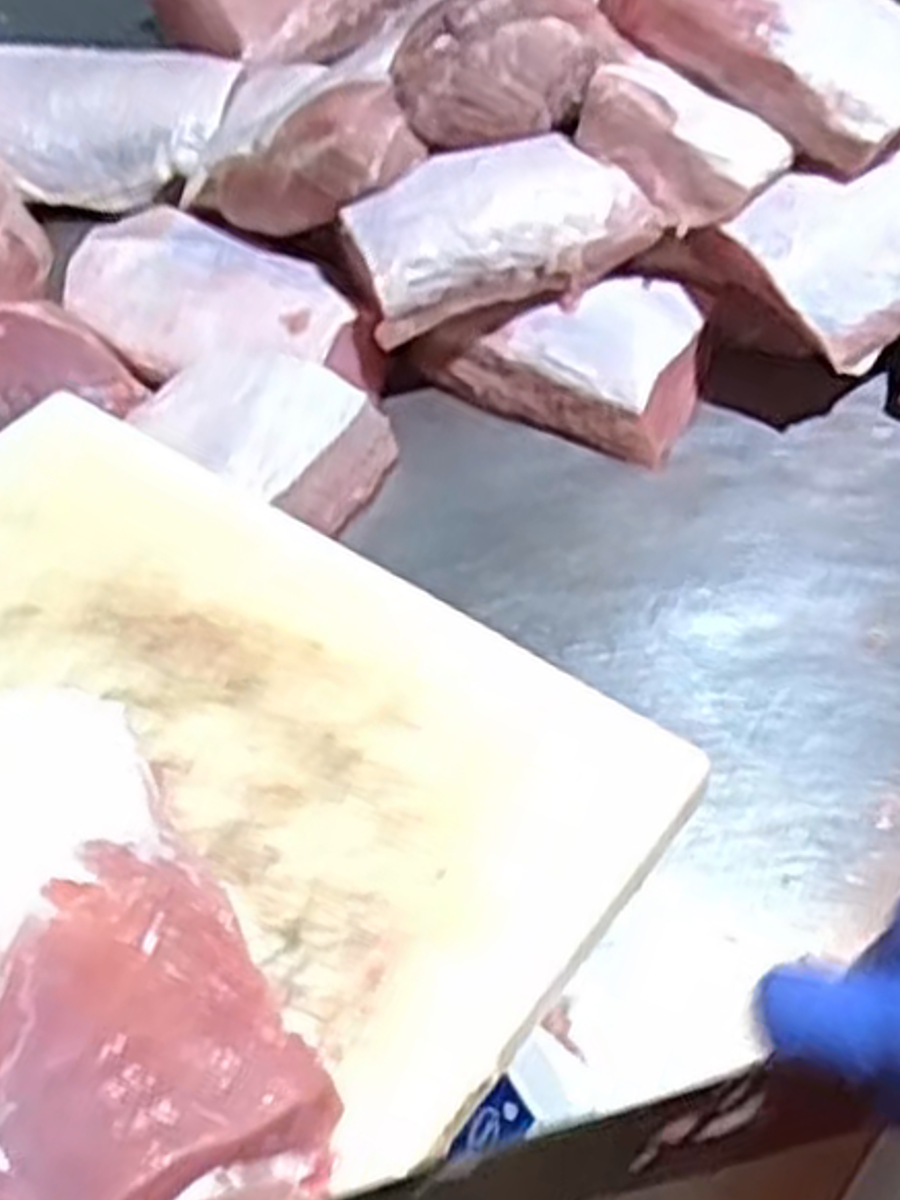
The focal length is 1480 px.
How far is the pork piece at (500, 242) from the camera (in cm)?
81.2
